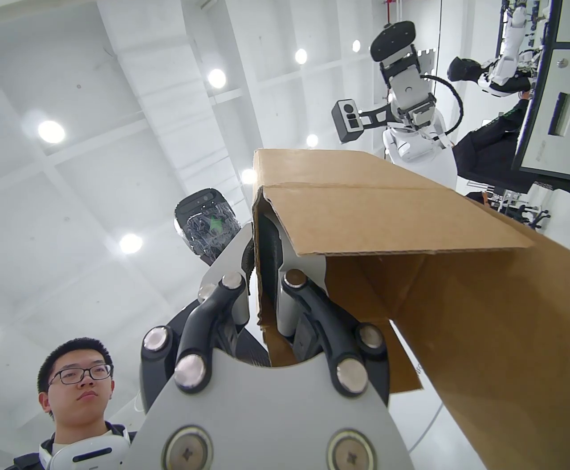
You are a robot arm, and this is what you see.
estimated depth of the point at (x=184, y=135) - 13.0 feet
the point at (x=127, y=301) distance from lens - 13.3 feet
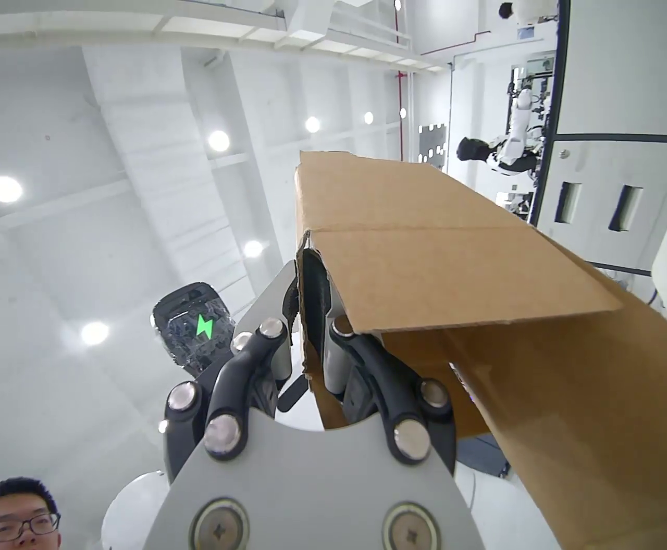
estimated depth of the point at (x=135, y=430) - 12.2 feet
the point at (x=70, y=276) distance from lens - 10.4 feet
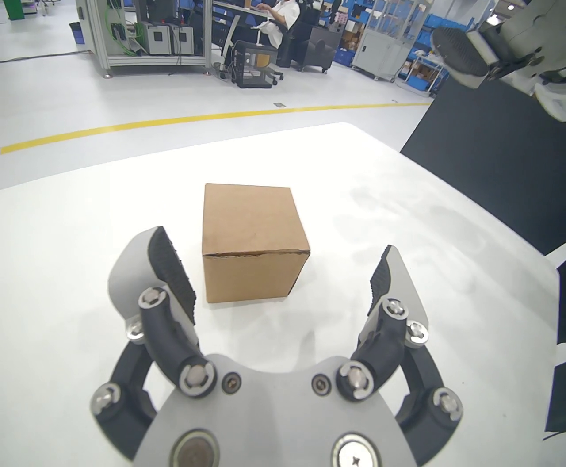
estimated depth of the point at (x=274, y=213) - 0.6 feet
the point at (x=402, y=187) distance from lens - 1.4 feet
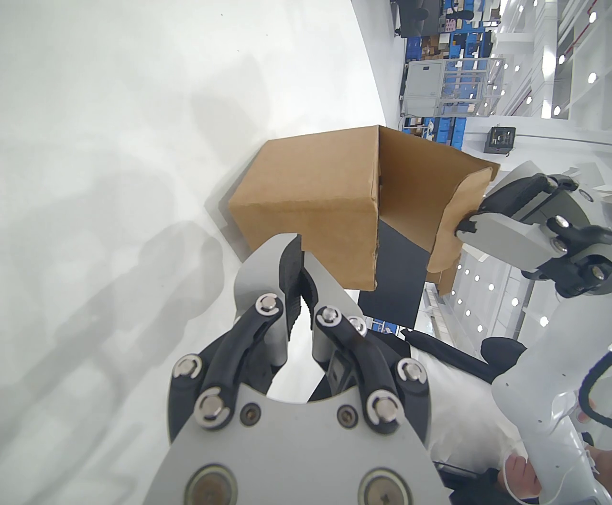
estimated depth of the point at (x=469, y=91) - 16.6 feet
the point at (x=115, y=244) distance from lens - 0.3 feet
